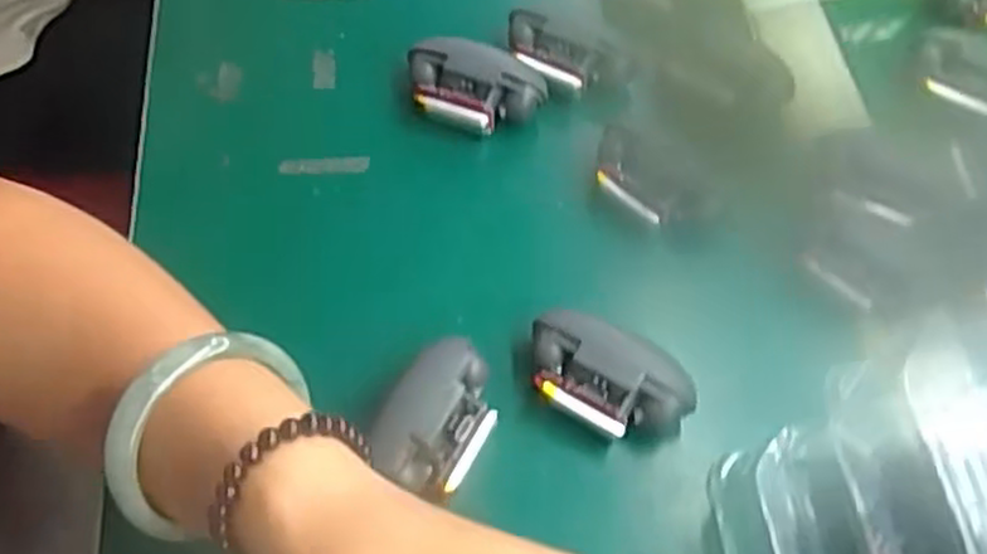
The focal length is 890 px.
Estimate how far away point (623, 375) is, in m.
0.321
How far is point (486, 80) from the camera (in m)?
0.398
